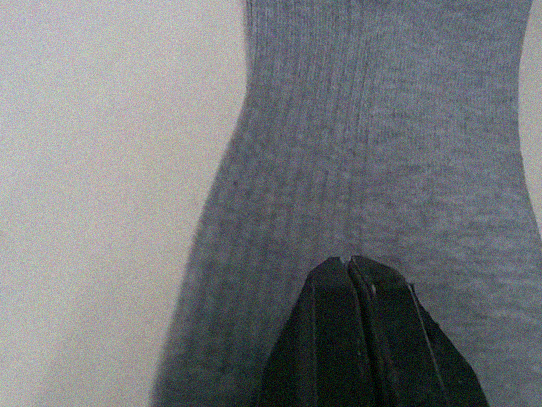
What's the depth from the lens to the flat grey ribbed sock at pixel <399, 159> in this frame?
107 millimetres

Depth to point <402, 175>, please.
105 millimetres

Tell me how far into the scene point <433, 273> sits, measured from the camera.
92 millimetres

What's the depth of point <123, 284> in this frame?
111 millimetres

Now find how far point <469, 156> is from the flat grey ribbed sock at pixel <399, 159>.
18 millimetres

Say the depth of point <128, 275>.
112 millimetres

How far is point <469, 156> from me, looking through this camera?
108 millimetres

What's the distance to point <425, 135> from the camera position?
111 millimetres

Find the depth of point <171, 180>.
126 millimetres

